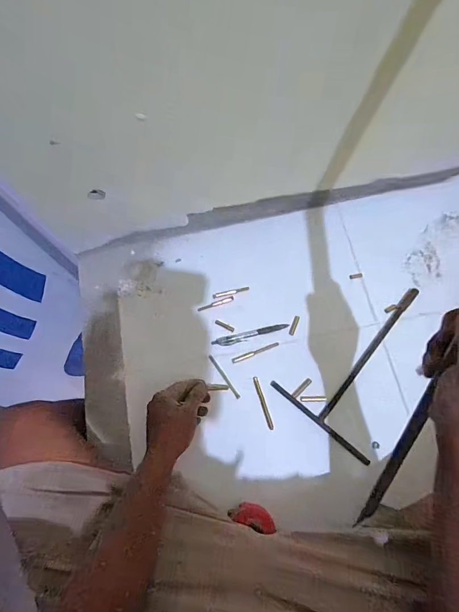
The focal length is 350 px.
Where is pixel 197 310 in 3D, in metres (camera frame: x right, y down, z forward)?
(-0.059, 0.009, 0.651)

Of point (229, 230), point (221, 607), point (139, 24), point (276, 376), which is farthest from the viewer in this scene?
point (229, 230)

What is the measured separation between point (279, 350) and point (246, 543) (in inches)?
11.64

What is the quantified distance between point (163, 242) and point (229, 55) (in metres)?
0.320

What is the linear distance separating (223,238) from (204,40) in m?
0.307

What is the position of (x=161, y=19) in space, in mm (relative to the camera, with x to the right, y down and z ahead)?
(-90, -383, 464)

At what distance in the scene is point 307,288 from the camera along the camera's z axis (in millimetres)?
662

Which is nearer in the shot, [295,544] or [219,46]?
[295,544]

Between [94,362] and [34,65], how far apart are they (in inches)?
17.42

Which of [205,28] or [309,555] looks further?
[205,28]

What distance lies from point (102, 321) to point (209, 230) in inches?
10.46

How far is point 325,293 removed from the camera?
25.73 inches

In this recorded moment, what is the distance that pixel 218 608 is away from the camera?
0.394 m

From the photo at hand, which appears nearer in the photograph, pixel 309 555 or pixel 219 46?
pixel 309 555

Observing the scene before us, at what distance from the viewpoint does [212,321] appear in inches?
25.40

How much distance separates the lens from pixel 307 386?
1.975 ft

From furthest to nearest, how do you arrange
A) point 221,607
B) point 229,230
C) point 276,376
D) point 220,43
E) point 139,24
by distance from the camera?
point 229,230 > point 276,376 > point 220,43 > point 139,24 > point 221,607

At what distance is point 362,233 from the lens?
27.26 inches

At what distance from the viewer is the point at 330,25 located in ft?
1.600

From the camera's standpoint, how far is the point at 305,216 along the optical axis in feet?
2.263

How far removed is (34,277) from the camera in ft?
2.564

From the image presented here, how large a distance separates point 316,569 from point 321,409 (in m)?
0.234

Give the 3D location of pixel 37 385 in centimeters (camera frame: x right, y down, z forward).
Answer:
(-55.6, 23.1, 100.7)
